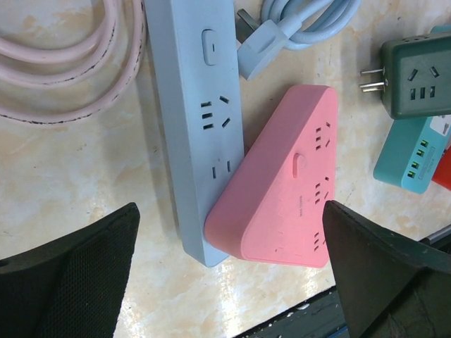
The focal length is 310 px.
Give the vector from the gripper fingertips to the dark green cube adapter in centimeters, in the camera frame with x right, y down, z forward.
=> (14.5, -9.1, 7.0)
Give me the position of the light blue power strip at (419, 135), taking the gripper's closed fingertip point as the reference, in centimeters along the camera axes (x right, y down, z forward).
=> (17.2, -5.0, 12.8)
